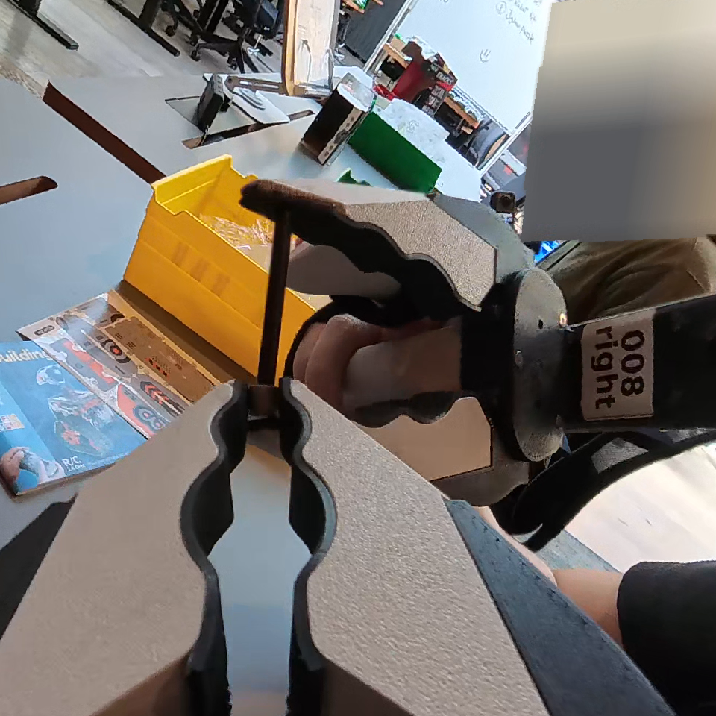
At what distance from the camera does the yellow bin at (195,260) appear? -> 56 centimeters.
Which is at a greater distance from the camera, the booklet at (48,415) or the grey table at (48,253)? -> The grey table.
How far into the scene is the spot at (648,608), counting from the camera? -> 39 centimeters.
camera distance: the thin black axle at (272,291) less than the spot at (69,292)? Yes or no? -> Yes.
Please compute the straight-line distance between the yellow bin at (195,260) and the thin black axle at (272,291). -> 44 centimeters.
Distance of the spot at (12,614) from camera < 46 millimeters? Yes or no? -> No.
